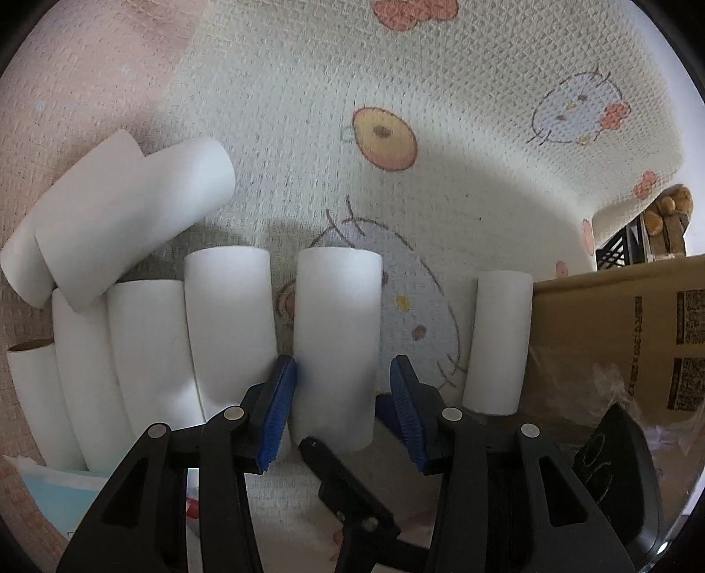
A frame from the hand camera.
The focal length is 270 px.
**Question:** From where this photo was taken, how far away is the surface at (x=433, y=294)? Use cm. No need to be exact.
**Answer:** About 18 cm.

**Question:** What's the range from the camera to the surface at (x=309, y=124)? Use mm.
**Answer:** It's roughly 163 mm from the lens.

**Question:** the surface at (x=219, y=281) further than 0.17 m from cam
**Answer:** No

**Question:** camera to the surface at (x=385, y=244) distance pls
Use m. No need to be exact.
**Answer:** Its depth is about 0.17 m.

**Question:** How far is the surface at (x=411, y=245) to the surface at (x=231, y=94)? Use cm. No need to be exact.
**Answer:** Approximately 17 cm.

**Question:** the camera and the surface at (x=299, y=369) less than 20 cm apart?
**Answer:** Yes

